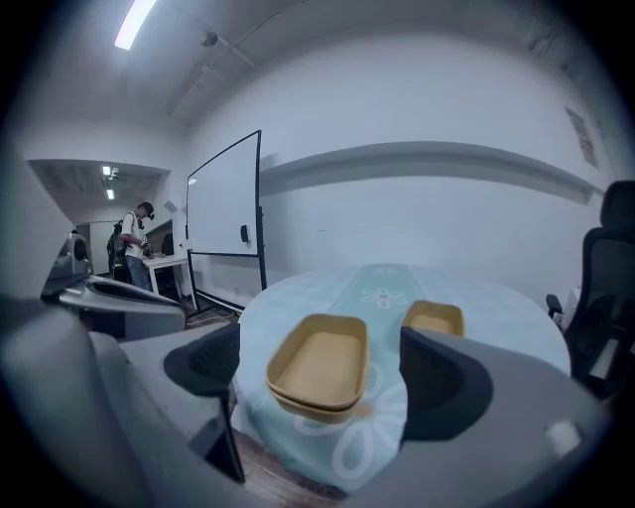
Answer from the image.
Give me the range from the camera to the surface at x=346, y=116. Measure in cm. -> about 77.4 cm
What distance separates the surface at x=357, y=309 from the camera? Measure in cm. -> about 39.7 cm
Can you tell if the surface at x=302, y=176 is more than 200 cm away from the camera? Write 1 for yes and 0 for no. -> 0
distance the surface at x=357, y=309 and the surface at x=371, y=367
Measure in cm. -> about 20.3 cm
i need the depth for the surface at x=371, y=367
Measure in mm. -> about 197 mm
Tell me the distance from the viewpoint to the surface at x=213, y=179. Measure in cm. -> about 110.7 cm
